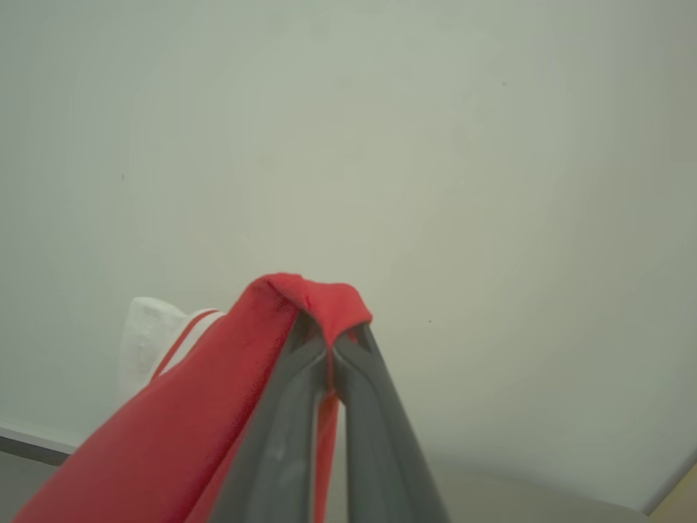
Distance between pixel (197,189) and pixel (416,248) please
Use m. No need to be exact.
0.35
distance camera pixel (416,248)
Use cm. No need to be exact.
57
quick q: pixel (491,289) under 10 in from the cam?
no
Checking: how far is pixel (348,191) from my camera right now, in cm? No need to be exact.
54
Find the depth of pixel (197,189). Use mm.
526
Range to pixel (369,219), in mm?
557
